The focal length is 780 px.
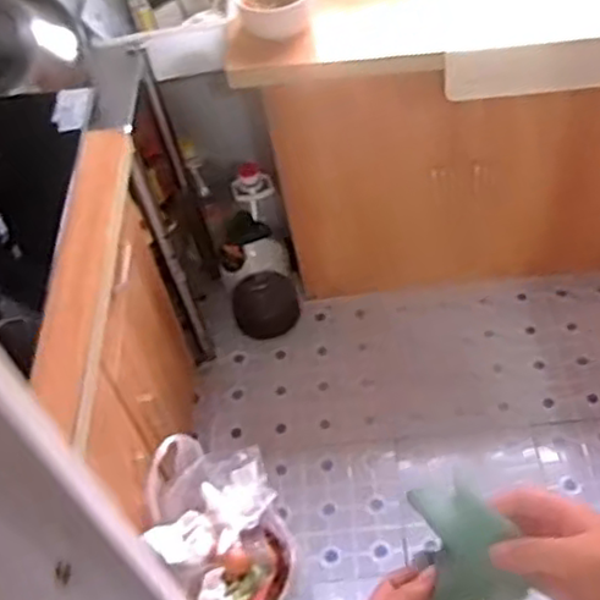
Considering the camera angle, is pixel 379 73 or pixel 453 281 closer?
pixel 379 73

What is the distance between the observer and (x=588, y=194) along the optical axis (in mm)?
1673

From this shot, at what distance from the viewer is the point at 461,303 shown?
1.819 meters

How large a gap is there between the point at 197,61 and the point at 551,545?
4.295ft

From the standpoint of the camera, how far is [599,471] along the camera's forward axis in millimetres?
1565

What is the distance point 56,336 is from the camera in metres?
1.021

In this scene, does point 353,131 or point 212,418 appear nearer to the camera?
point 353,131

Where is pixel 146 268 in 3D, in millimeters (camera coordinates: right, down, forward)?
(-278, -58, 1462)

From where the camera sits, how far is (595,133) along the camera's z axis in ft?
5.057

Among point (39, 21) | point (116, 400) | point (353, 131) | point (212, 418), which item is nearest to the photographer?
point (116, 400)

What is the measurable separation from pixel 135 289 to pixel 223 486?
367 millimetres

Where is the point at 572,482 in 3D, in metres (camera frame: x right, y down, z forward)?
(0.558, 0.373, 1.562)

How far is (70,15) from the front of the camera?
1.451 meters

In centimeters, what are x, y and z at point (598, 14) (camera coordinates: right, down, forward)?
(60.2, -57.7, 153.2)

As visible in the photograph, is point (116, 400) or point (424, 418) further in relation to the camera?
point (424, 418)

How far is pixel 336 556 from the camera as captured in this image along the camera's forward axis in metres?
1.564

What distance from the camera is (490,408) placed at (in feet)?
5.537

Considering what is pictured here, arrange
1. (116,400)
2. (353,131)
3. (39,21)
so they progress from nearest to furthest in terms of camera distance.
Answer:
(116,400)
(39,21)
(353,131)

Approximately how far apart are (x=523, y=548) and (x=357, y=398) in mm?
1366

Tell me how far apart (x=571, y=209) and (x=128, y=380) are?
40.62 inches

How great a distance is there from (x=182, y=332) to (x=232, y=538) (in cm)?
56.9

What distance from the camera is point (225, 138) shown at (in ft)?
6.964

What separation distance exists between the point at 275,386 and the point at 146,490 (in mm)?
598
